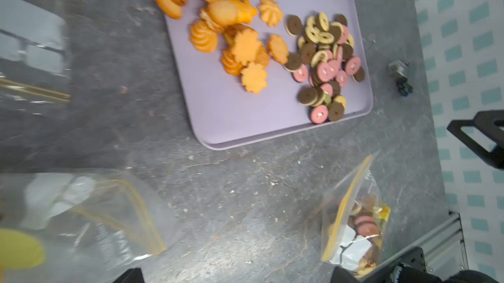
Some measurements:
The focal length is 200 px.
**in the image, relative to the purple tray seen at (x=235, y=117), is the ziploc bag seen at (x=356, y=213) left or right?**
right

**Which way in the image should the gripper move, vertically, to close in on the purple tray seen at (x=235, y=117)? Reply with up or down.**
up

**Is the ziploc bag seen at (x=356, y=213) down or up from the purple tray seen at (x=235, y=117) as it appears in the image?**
down

